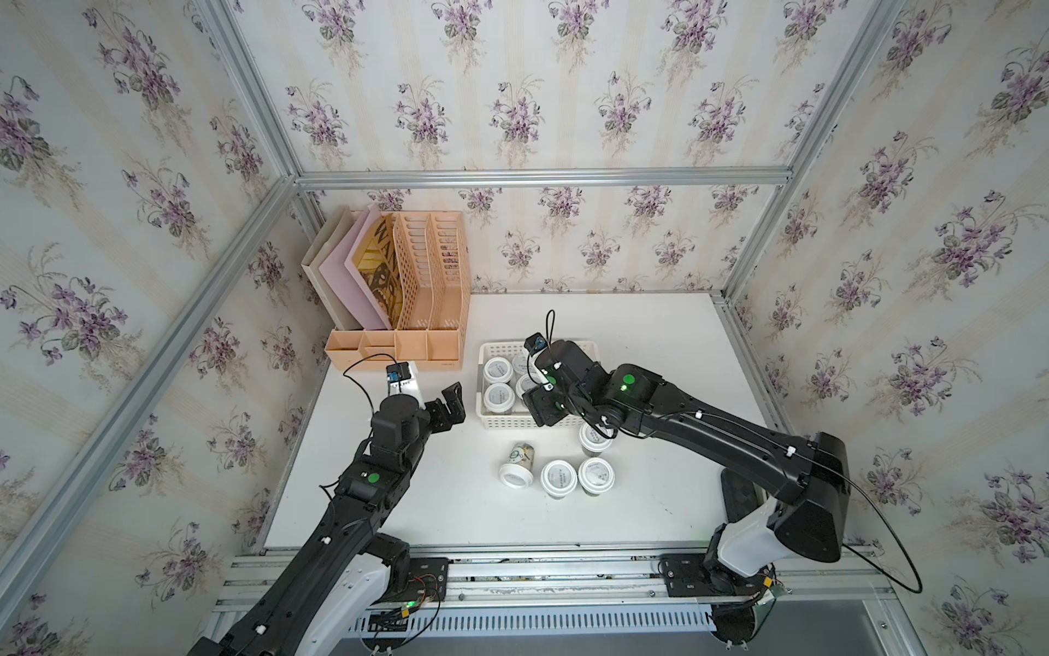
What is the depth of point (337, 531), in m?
0.499
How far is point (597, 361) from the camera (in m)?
0.976
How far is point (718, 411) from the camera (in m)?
0.486
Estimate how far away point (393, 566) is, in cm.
63.8
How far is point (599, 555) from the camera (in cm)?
78.0
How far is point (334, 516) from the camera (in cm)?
51.4
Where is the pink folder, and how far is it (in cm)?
(353, 292), 93.6 cm
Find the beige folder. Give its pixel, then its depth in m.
(338, 310), 0.963 m
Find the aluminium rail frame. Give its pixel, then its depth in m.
(507, 593), 0.735 m
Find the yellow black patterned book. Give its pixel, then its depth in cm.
(386, 291), 103.3 cm
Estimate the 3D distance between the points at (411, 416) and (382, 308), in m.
0.495
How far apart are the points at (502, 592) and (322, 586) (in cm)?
37.9
